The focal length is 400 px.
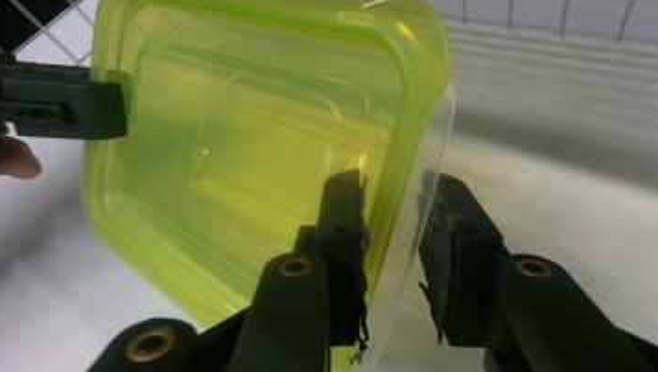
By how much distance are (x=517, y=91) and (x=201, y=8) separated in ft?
0.468

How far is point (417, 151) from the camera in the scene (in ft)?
0.305

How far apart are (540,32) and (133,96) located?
0.663 ft

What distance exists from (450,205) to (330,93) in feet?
0.198

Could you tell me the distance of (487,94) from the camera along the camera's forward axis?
0.621ft

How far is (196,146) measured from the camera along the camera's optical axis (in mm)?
173

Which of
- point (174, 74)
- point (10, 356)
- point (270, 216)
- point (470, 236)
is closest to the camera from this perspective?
point (470, 236)

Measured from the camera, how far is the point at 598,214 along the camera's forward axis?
142 millimetres

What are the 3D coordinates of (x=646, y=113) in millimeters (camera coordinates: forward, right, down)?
(158, 131, -30)

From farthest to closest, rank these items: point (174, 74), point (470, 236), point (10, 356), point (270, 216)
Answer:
point (10, 356) > point (174, 74) > point (270, 216) > point (470, 236)

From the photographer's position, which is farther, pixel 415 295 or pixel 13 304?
pixel 13 304

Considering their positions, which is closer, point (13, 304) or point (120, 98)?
point (120, 98)

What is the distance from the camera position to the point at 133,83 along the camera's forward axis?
183 mm

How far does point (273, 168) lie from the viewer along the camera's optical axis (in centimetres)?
15.0

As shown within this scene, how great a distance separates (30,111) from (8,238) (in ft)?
0.504

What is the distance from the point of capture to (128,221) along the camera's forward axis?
187mm

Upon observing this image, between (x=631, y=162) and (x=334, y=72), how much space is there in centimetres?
12.1

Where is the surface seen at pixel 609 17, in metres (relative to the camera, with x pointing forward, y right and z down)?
(0.193, 0.141, -0.085)

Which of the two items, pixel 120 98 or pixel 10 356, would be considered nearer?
pixel 120 98

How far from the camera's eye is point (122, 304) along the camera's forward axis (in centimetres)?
21.0

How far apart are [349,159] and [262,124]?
47 mm

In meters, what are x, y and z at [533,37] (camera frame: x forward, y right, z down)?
(0.200, 0.106, -0.077)

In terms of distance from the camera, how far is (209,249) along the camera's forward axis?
17.0 centimetres
